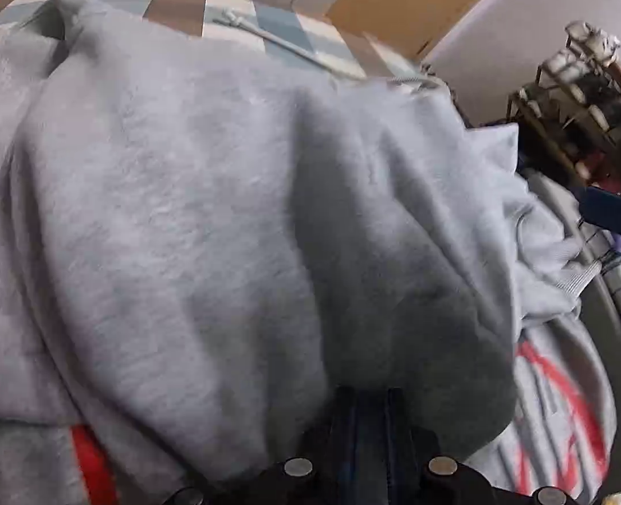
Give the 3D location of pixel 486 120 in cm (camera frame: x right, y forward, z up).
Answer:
(93.4, 172.2, 78.2)

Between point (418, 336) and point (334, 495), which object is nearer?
point (334, 495)

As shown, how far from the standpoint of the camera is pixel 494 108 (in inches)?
65.74

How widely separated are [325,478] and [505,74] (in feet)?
7.032

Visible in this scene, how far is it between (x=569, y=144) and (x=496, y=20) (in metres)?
1.136

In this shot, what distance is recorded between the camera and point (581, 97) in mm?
983

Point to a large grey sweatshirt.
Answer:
[208, 219]

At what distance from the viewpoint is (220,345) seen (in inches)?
3.95

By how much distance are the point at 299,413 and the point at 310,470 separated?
31mm

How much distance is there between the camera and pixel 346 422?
9.3cm

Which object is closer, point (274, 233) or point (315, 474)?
point (315, 474)

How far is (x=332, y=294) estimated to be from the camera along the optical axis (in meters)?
0.118

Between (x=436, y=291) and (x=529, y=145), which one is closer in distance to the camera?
(x=436, y=291)

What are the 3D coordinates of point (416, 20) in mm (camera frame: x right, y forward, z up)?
(570, 1833, 1502)

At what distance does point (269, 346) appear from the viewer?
107mm

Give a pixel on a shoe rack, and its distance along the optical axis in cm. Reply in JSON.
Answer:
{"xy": [586, 93], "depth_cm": 95.5}

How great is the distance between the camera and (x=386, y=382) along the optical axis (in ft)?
0.378

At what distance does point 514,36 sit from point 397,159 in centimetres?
215.0

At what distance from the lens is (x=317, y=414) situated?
105 millimetres
